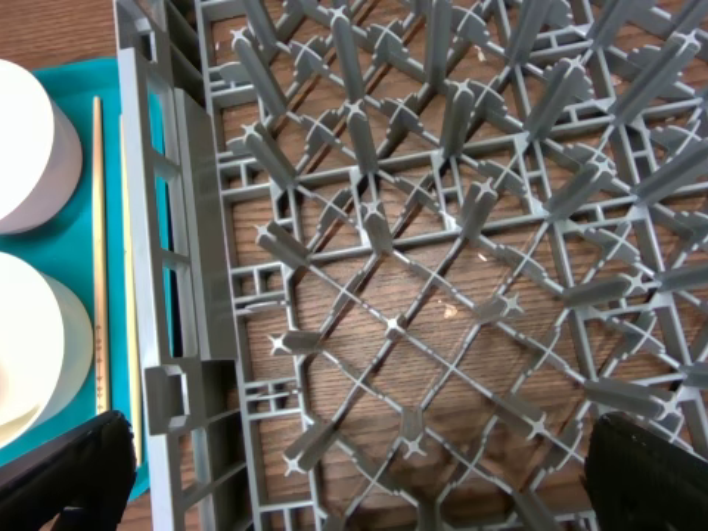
<question>Looking at this photo, what's the depth of the lattice floor at (450, 266), in cm? Format: JSON</question>
<answer>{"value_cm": 29.9}</answer>
<question>How much distance separates the camera from the surface at (372, 266), in cm? Format: JSON</question>
<answer>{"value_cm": 30.1}</answer>
<question>The surface at (295, 257) — depth, in cm? Format: JSON</question>
<answer>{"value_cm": 27.6}</answer>
<question>i need the depth for the surface at (493, 484)
In cm, please. Format: JSON</question>
<answer>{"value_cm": 27.5}</answer>
<question>How far into the scene is the surface at (491, 84), counting from the camera, in cm? Format: JSON</question>
<answer>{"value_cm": 29.7}</answer>
<question>is the camera less than 40 cm away from the surface at (140, 25)
Format: JSON</question>
<answer>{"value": true}</answer>
<question>what is distance of the surface at (114, 83) to the camera
In cm, please. Format: JSON</question>
<answer>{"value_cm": 35.0}</answer>
